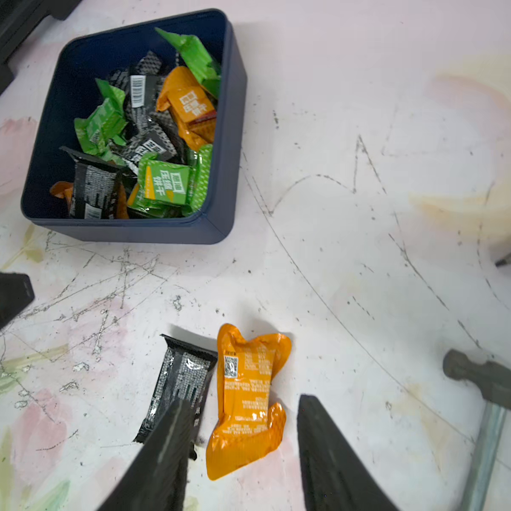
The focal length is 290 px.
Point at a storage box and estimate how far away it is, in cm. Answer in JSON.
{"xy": [104, 52], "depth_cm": 30.1}
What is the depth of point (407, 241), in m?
0.22
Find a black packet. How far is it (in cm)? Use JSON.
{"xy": [186, 371], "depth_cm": 22.9}
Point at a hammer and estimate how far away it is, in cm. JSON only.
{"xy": [498, 382], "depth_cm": 17.6}
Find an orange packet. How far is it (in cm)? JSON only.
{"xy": [246, 435], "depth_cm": 20.0}
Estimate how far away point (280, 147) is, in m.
0.27
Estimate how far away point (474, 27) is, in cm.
24.7
